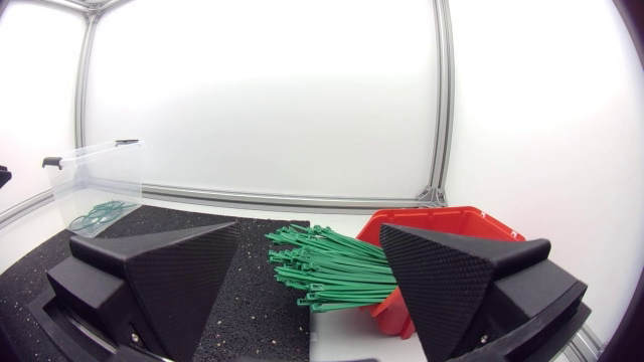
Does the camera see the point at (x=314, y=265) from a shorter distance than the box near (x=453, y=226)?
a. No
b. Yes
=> b
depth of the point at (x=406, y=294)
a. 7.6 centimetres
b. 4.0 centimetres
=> a
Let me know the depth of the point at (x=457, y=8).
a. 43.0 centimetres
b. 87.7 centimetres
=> a
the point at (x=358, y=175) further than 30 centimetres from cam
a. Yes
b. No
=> a
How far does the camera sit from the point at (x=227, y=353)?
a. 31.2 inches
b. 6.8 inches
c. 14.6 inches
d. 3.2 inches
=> b
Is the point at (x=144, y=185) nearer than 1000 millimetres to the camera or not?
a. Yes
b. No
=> a
